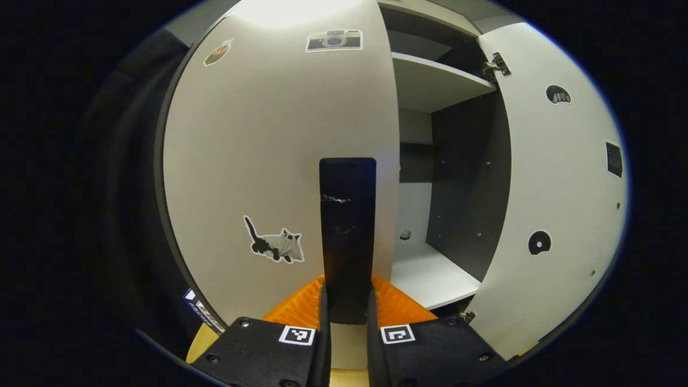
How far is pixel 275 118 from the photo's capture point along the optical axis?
0.471ft

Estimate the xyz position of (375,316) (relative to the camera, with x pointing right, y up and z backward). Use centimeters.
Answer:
(1.6, -7.2, -7.7)

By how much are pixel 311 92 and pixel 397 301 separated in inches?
7.50

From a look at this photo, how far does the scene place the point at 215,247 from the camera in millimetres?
154

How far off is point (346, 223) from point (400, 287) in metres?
0.293

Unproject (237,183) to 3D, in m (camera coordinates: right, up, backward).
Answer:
(-0.095, 0.010, -0.149)

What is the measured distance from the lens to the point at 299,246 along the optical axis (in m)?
0.162

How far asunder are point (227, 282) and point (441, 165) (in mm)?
492

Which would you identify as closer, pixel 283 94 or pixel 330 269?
pixel 330 269

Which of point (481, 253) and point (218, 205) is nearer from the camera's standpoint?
point (218, 205)

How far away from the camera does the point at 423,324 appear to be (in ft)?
0.197

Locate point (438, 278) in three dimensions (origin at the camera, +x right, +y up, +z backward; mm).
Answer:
(191, -197, -315)

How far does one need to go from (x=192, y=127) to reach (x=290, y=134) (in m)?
0.111

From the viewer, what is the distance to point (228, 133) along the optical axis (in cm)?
14.1

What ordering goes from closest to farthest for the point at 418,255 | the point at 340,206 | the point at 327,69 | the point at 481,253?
the point at 340,206
the point at 327,69
the point at 481,253
the point at 418,255

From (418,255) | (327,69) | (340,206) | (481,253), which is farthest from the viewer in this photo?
(418,255)

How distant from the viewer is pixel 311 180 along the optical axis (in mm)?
155

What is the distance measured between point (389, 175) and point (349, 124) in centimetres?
6.0

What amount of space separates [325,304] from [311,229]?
0.262ft

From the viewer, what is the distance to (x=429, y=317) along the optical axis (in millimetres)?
71

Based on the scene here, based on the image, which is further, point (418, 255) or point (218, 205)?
point (418, 255)

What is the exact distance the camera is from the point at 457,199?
36.4 centimetres

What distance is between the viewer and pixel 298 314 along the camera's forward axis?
80 millimetres
